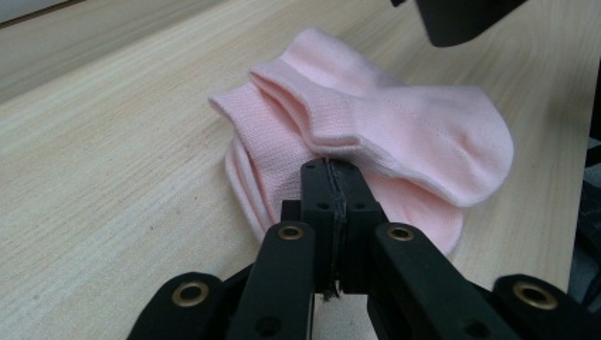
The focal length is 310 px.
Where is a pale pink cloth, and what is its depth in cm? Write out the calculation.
Pixel: (322, 106)
Edge pixels: (236, 130), (512, 151)
Apparent size = sqrt((512 - 236)^2 + (151 - 130)^2) = 277 px
Actual size ≈ 9.1 cm
Depth = focal length * actual size / apparent size = 310 * 9.1 / 277 = 10.2 cm
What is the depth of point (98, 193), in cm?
10.7
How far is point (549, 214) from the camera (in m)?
0.14
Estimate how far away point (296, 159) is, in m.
0.10
